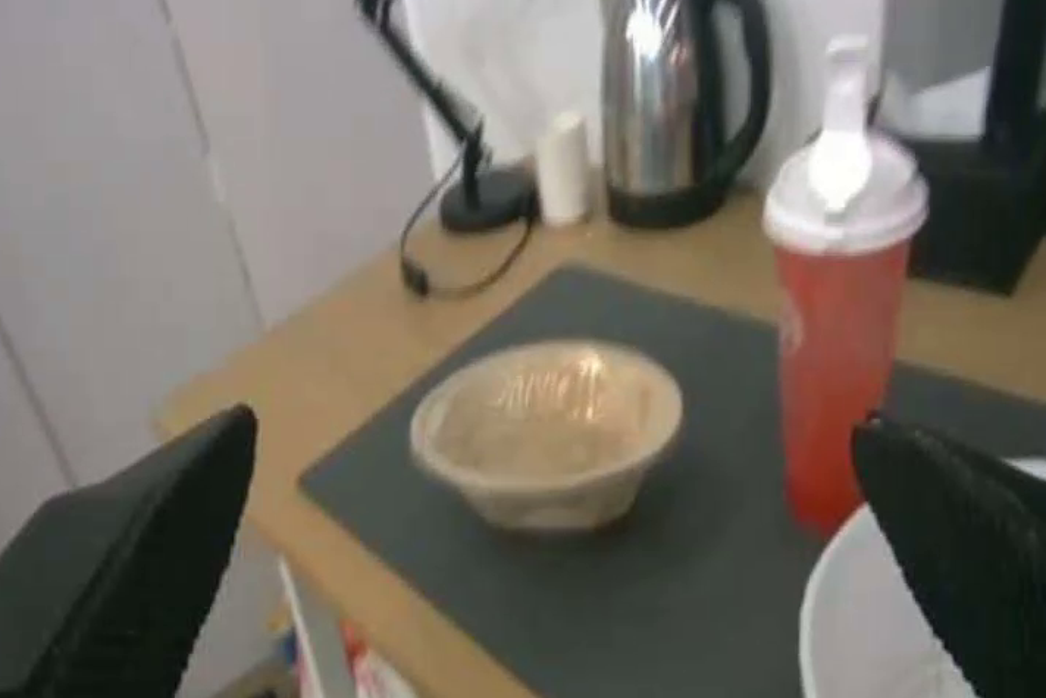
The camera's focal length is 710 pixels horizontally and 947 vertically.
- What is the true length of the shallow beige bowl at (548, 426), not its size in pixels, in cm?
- Around 20.5 centimeters long.
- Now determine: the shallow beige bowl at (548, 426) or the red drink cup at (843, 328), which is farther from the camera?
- I think the shallow beige bowl.
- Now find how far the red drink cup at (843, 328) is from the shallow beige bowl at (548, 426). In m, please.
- The distance is about 0.241 meters.
